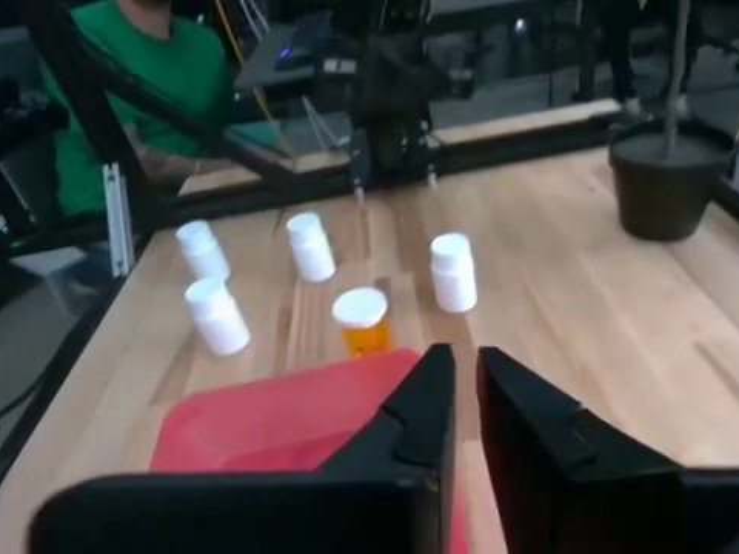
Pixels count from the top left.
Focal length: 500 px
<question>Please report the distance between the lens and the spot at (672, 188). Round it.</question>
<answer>46 cm</answer>
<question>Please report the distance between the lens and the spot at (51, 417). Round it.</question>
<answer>50 cm</answer>
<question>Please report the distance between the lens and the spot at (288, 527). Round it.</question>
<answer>4 cm</answer>
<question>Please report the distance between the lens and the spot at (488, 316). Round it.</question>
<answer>48 cm</answer>
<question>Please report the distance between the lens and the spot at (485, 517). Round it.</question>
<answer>32 cm</answer>
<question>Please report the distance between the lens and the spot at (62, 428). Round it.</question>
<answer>48 cm</answer>
